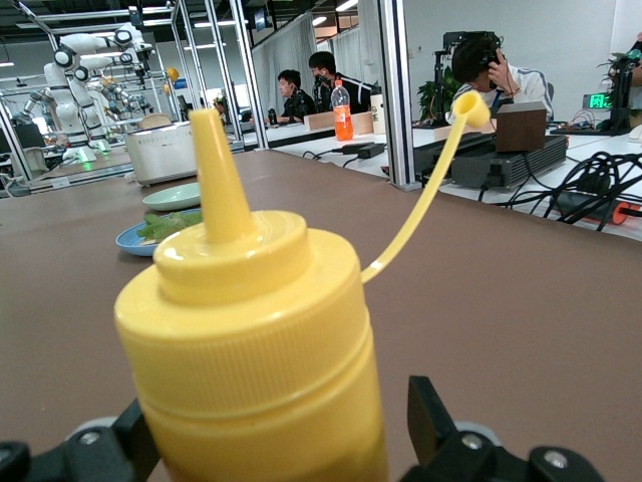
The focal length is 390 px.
How far is the bottle near (x=244, y=326) from the end of the gripper fingers?
A: 9.8 centimetres B: 4.9 centimetres
-> A
